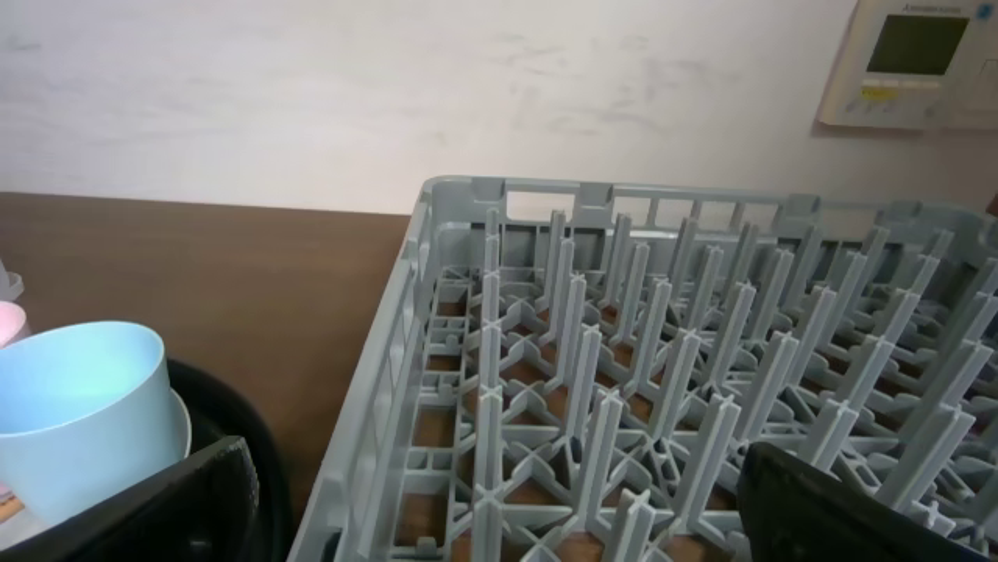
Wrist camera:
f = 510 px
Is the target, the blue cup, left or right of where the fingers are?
left
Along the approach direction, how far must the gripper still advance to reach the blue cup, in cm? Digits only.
8.5
